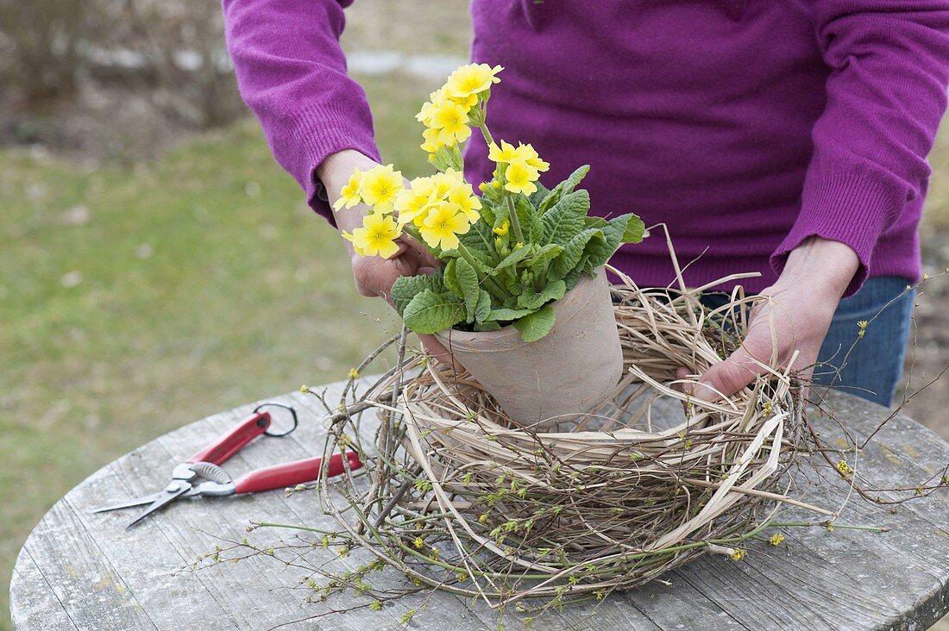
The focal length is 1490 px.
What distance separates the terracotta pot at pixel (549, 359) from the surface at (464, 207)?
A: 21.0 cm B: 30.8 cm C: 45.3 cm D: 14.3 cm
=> D: 14.3 cm
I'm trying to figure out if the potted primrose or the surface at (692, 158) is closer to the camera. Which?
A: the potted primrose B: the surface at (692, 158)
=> A: the potted primrose
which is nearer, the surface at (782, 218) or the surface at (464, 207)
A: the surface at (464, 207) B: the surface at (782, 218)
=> A: the surface at (464, 207)
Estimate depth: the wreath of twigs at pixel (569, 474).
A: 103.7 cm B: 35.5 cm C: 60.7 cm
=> A: 103.7 cm
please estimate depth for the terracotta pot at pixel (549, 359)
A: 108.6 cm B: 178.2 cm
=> A: 108.6 cm
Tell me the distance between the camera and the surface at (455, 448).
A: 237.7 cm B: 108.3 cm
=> B: 108.3 cm
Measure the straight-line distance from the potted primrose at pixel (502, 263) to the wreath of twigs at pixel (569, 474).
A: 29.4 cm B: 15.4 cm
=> B: 15.4 cm
